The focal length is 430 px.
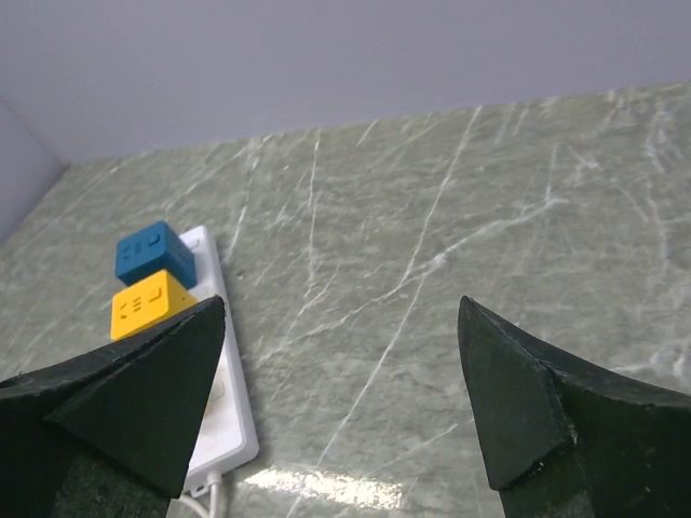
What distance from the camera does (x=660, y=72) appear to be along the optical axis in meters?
0.516

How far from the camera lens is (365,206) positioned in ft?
1.723

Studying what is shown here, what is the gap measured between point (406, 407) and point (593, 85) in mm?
475

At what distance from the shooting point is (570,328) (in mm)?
361

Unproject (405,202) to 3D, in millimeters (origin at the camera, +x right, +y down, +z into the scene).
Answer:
(62, -65, 512)

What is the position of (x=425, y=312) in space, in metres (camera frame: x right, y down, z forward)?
(0.070, 0.054, 0.409)

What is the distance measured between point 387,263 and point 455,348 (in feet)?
0.402

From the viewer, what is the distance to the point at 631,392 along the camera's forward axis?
7.1 centimetres

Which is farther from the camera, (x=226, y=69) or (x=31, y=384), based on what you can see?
(x=226, y=69)

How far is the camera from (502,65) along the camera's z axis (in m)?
0.546

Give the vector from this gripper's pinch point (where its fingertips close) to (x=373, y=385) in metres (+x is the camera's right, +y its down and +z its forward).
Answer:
(0.023, 0.096, 0.228)

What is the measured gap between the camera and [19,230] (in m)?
0.729

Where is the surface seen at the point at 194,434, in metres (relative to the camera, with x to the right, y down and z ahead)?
(-0.047, 0.053, 0.125)

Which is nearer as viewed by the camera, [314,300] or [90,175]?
[314,300]

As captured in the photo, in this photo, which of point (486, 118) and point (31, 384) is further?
point (486, 118)

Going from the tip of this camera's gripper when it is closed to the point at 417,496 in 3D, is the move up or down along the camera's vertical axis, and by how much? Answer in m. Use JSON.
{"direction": "down", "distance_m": 0.160}

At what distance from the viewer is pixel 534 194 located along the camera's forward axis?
18.27 inches

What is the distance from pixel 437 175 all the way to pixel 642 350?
0.289m

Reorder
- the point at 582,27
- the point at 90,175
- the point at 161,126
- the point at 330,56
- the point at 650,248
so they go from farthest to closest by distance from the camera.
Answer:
the point at 90,175 > the point at 161,126 > the point at 330,56 > the point at 582,27 > the point at 650,248

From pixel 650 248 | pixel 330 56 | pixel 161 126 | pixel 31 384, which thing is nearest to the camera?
pixel 31 384

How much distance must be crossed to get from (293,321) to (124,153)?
22.88 inches

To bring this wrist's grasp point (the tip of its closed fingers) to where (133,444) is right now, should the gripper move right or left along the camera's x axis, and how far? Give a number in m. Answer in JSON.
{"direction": "left", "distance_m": 0.043}

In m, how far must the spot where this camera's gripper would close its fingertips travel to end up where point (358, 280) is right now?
0.307

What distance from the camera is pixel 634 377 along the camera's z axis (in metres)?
0.323

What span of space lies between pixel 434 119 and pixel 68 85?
611mm

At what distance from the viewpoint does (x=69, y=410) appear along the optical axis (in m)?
0.072

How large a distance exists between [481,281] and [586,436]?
360 millimetres
